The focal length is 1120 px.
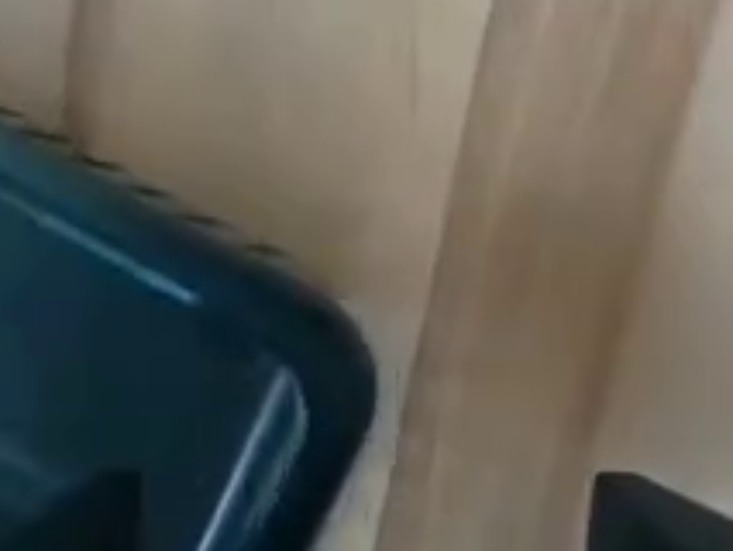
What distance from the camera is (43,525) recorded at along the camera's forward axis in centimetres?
8.9

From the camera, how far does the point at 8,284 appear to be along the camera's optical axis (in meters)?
0.15

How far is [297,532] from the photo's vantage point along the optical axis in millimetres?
92

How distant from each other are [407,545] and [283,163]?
1.95 inches

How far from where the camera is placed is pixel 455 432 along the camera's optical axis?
0.442 ft

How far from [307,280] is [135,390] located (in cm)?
2.9

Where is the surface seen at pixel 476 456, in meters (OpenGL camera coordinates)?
(0.013, -0.022, -0.134)

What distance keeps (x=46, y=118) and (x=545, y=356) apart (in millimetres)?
70

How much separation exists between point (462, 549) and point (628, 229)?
1.71 inches

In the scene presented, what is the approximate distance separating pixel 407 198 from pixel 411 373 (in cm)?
2.1

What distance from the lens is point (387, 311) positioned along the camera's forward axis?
5.32 inches

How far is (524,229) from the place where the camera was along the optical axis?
5.10 inches

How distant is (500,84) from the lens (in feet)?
0.42

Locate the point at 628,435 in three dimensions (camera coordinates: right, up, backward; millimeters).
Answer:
(29, -18, -129)

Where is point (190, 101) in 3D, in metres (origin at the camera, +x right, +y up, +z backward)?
(-0.022, 0.021, -0.138)

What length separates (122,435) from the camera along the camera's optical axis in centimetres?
14.6

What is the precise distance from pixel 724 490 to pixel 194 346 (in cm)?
6.6

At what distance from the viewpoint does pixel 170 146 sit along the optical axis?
14.0 centimetres
